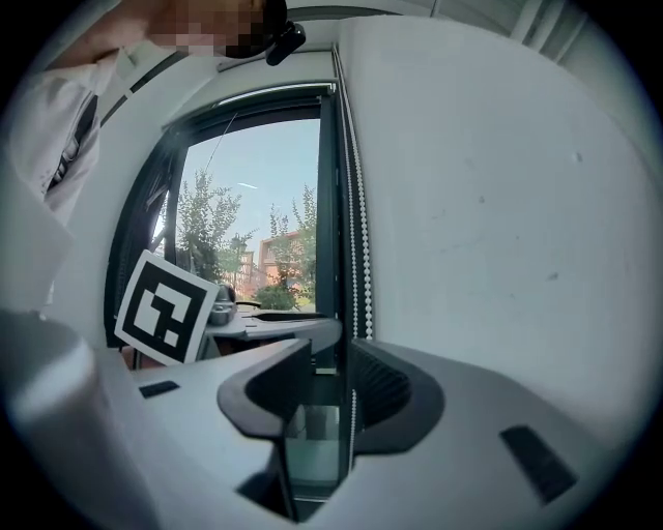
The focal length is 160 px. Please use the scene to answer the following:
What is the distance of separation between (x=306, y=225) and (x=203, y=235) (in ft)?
1.299

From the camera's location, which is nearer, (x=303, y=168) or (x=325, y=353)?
(x=325, y=353)

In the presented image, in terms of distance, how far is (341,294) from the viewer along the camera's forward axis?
254 millimetres

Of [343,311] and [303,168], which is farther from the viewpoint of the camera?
[303,168]

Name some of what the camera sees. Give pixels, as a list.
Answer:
- chain (364, 228)

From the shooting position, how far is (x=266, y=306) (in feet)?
1.570

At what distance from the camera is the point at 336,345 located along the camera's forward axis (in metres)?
0.233

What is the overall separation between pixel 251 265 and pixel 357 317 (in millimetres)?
412

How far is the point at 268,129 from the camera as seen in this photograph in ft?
1.554

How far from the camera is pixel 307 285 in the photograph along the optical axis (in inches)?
18.83

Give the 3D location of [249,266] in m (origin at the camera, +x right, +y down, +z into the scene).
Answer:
(-0.273, 0.015, 0.480)

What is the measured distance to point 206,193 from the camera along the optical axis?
47.8 cm

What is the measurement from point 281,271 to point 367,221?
0.339 metres

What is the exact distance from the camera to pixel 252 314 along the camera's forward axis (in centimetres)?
15.8

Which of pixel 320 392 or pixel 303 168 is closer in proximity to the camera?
pixel 320 392

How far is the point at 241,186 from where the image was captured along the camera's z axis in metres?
0.476

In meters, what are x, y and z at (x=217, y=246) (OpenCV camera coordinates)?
(-0.408, -0.054, 0.482)

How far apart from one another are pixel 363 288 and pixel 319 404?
22.8cm
